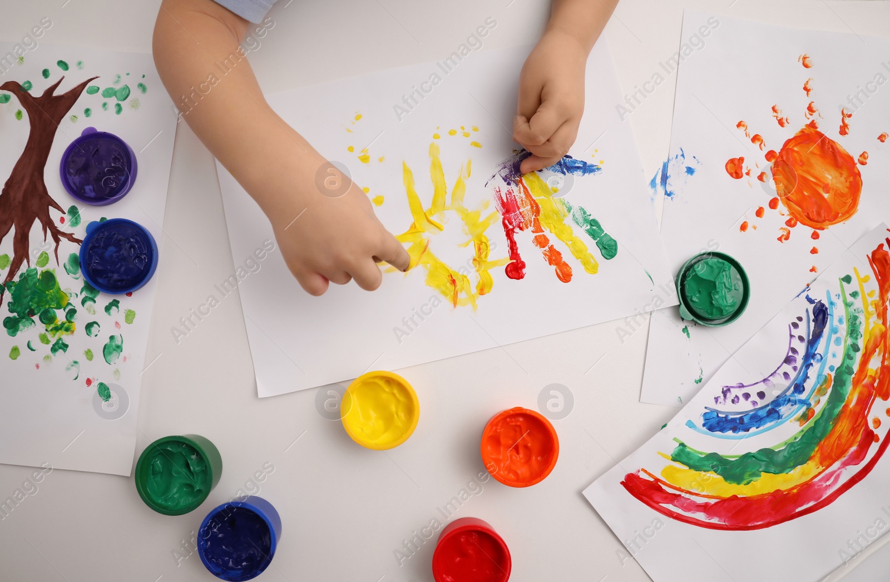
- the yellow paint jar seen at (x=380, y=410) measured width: 45 mm
